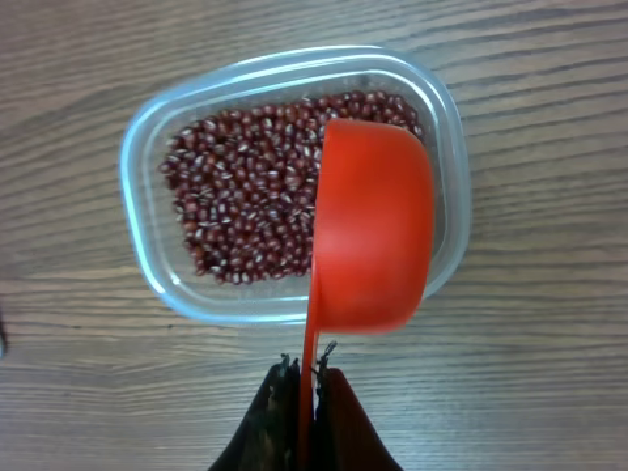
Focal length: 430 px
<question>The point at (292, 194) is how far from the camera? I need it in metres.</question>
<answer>0.219 m</answer>
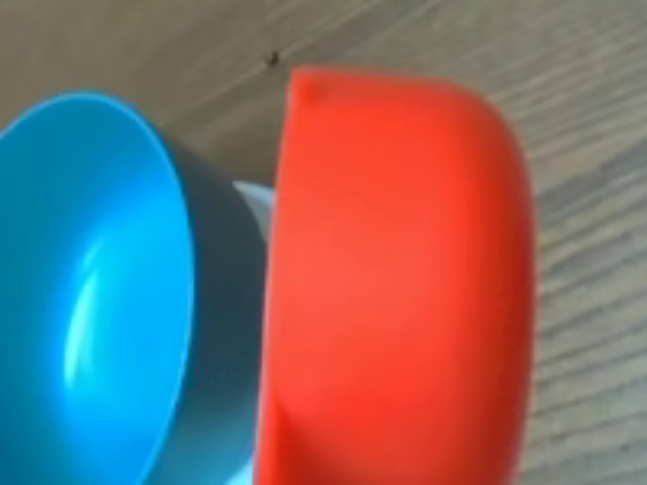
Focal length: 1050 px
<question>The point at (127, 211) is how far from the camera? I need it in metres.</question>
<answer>0.427 m</answer>
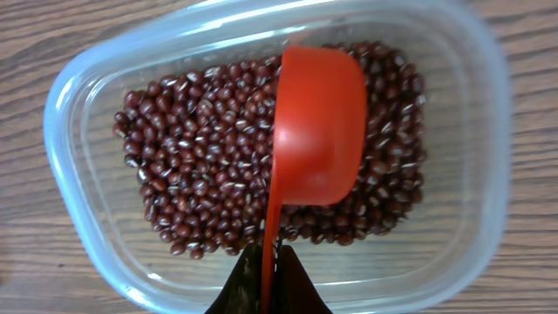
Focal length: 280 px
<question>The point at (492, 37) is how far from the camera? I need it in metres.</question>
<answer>0.138 m</answer>
